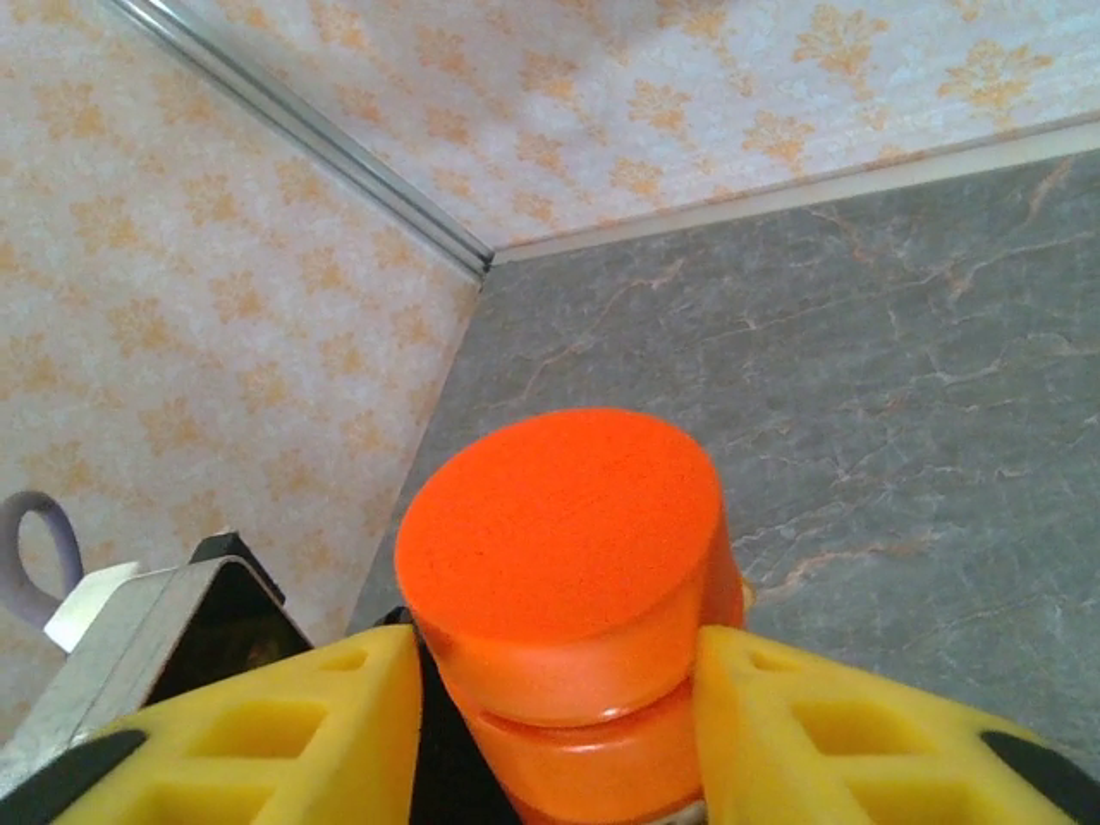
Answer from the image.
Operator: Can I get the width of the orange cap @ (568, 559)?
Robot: Close to 4.4cm.
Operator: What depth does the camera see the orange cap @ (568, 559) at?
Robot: It's about 8.9cm away.
